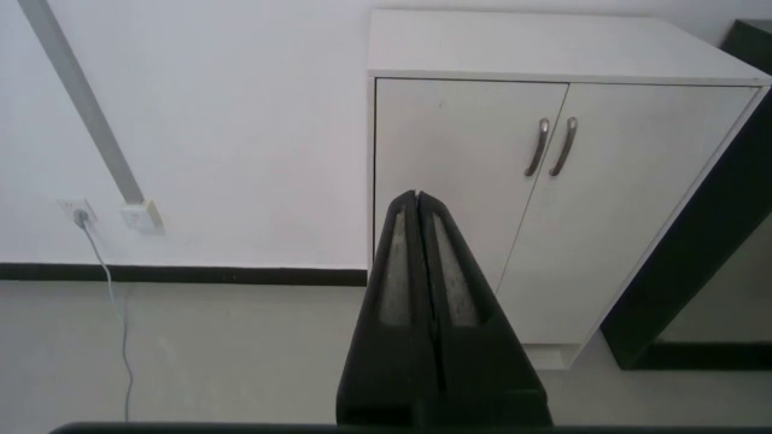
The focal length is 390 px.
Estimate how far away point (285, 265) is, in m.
1.12
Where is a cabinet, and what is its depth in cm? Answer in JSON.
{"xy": [469, 157], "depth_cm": 55.0}
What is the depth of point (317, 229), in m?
1.02
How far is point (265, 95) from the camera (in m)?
0.78
